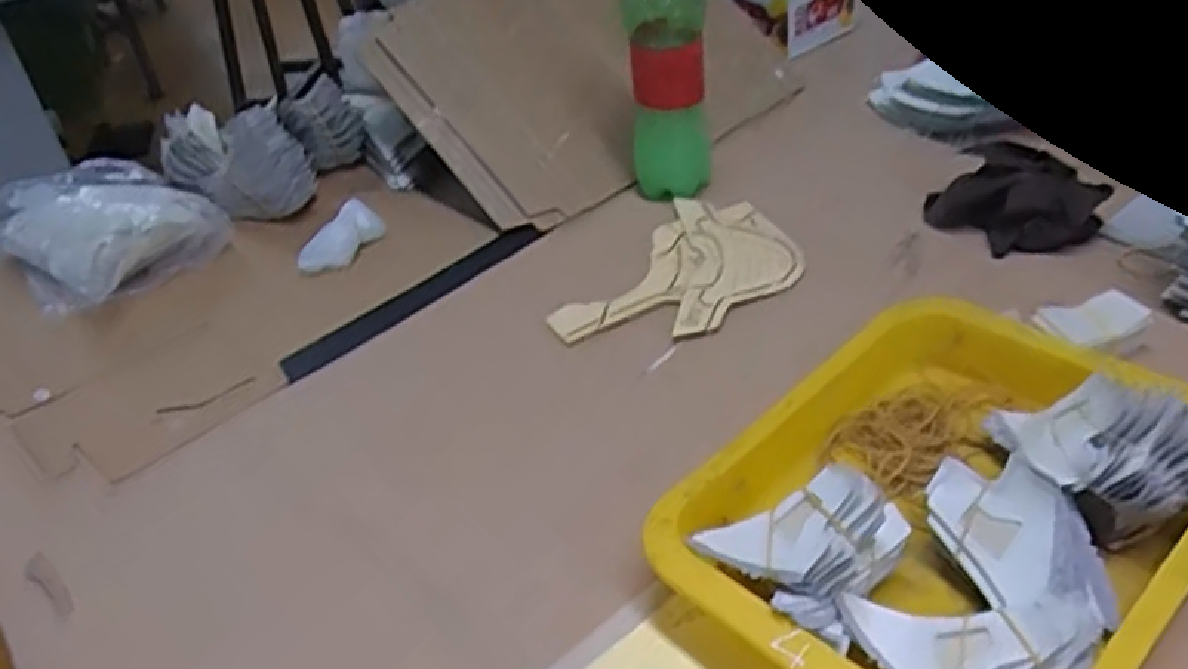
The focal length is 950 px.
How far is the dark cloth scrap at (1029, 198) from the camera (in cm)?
65.6
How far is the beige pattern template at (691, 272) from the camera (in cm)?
65.2
